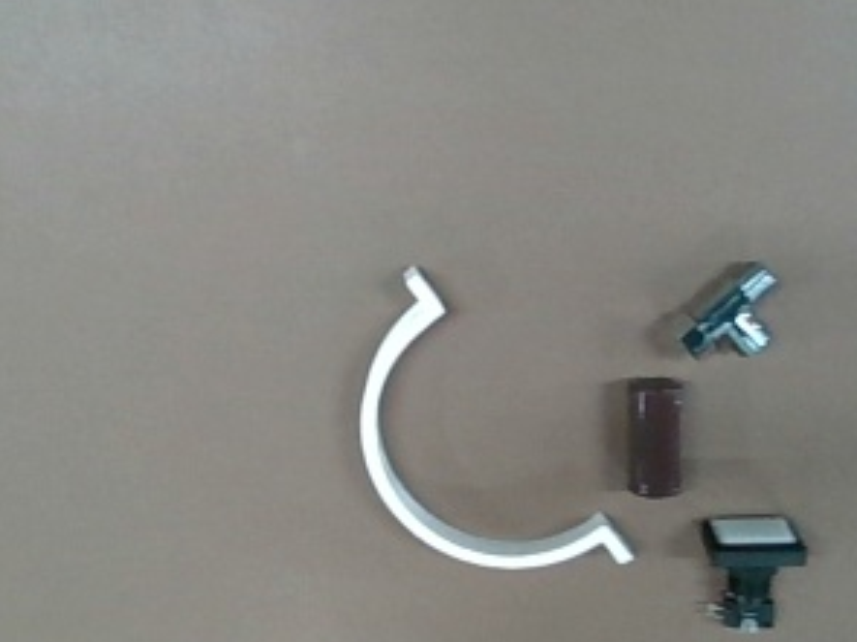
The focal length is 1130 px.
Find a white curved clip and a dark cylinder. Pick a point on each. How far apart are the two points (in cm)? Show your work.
White curved clip: pixel (428, 309), depth ~ 60.8 cm
Dark cylinder: pixel (652, 402), depth ~ 60.5 cm
Difference in the image plane ~ 13.0 cm
Depth difference = 60.8 - 60.5 = 0.3 cm
Distance = sqrt(difference in the image plane**2 + depth difference**2) = sqrt(13.0**2 + 0.3**2) = 13.0 cm
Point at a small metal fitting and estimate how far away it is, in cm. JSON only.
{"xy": [719, 315], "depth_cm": 59.6}
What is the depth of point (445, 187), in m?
0.611
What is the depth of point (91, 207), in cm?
62.6
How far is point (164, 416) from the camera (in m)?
0.646
